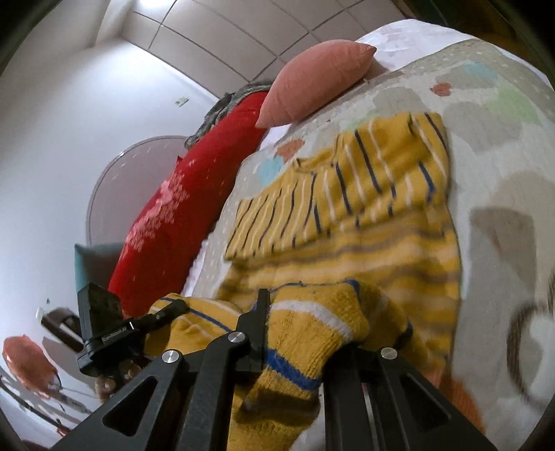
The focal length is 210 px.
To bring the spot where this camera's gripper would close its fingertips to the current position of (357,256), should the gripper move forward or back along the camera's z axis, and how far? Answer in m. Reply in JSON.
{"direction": "forward", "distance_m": 0.073}

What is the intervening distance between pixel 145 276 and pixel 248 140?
2.030 ft

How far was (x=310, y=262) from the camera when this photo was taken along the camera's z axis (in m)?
0.252

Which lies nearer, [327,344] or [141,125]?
[327,344]

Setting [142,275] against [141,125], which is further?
[141,125]

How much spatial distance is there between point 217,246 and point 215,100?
7.540 ft

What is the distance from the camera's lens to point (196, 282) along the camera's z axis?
1.728 ft

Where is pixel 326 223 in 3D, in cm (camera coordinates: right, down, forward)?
(6.3, -1.9, 24.8)

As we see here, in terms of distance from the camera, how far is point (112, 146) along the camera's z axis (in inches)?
49.20

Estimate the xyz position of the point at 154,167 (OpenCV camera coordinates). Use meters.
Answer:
(-0.946, -0.571, 1.423)

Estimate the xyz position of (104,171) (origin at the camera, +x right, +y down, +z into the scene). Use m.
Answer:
(-1.262, -0.509, 1.158)

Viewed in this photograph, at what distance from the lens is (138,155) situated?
1341 millimetres

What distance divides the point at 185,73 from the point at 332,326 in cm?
279.9

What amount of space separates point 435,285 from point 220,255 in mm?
447

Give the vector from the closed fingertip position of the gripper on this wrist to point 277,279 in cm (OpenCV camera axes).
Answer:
(0.4, 1.8, 15.6)

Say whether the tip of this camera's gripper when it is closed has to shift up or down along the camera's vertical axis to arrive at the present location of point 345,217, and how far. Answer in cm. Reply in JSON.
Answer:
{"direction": "up", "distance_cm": 6.1}

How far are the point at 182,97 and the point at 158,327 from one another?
2.392 metres

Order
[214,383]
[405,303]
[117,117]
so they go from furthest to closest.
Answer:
[117,117]
[405,303]
[214,383]

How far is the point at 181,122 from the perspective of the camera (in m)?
1.716

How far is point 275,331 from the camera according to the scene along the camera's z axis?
7.9 cm

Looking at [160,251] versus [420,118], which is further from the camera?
[160,251]

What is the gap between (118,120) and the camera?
1.287 m

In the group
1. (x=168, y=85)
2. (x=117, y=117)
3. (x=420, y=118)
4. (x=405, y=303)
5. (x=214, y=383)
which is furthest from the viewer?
(x=168, y=85)

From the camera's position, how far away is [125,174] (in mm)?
1261

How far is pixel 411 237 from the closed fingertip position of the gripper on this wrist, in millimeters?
127

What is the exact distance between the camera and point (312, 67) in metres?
0.413

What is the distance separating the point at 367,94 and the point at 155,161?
63.21 inches
